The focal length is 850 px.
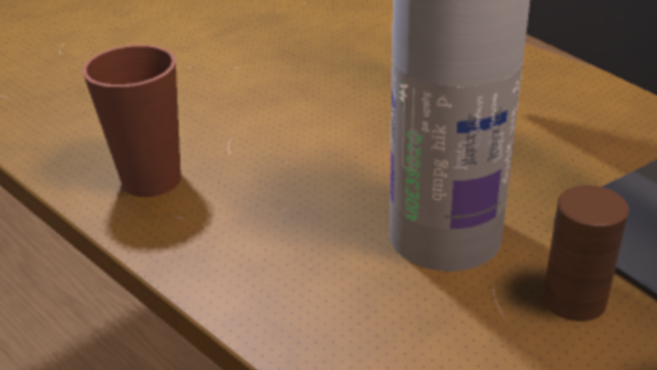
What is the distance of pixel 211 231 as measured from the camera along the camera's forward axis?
2.245 feet

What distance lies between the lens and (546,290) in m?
0.592

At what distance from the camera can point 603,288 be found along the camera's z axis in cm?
57.1

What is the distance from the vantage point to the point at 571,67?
2.944ft

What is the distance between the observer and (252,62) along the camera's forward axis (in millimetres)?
930

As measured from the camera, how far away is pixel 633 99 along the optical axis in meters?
0.838

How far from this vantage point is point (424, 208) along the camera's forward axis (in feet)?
1.995
